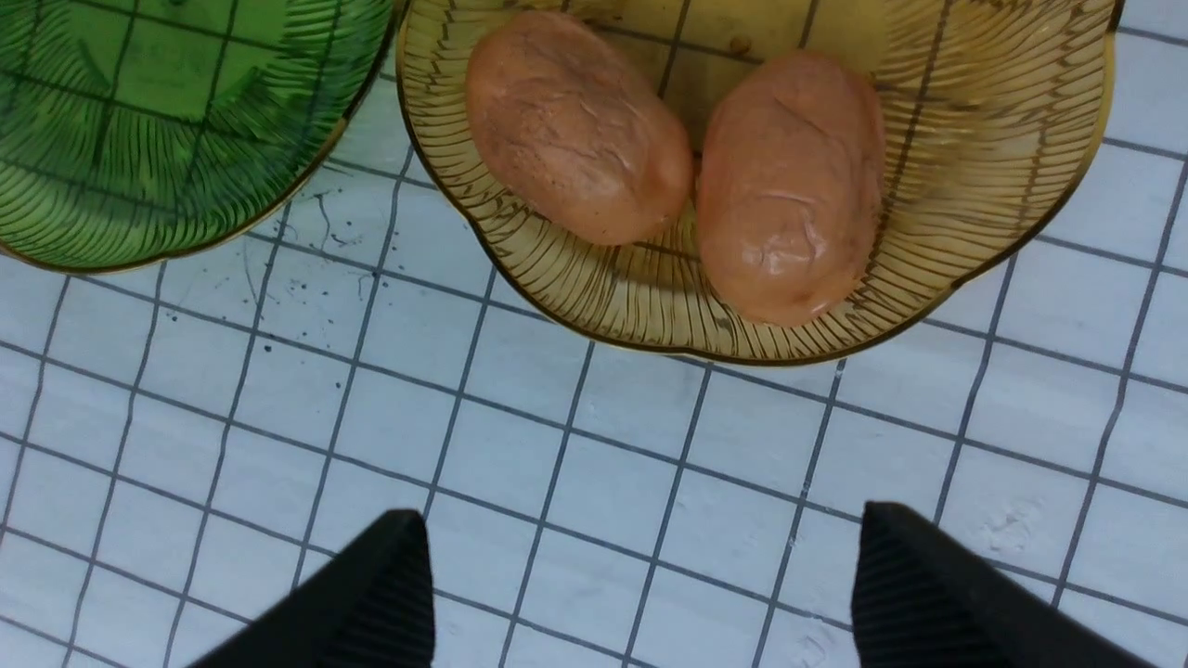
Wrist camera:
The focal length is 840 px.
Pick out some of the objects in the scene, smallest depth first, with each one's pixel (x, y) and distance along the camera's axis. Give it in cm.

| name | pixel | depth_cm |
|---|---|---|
| brown potato | [791, 181] | 26.4 |
| brown potato | [561, 119] | 27.9 |
| amber glass bowl | [995, 111] | 31.1 |
| green glass bowl | [134, 134] | 37.8 |

